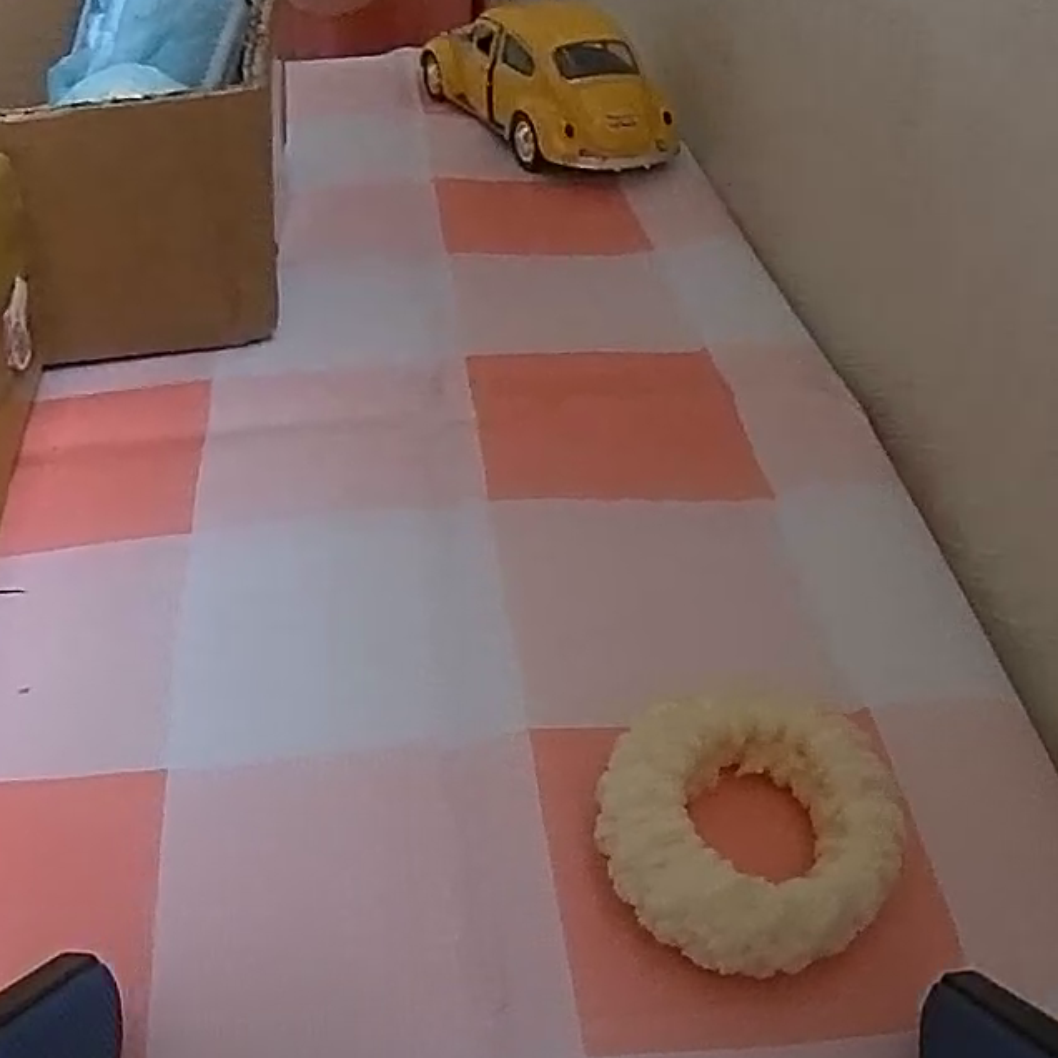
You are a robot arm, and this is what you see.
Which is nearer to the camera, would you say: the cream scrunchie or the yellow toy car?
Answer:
the cream scrunchie
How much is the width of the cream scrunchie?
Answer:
4.1 centimeters
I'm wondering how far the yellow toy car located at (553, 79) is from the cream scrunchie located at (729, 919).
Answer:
27.9 centimeters
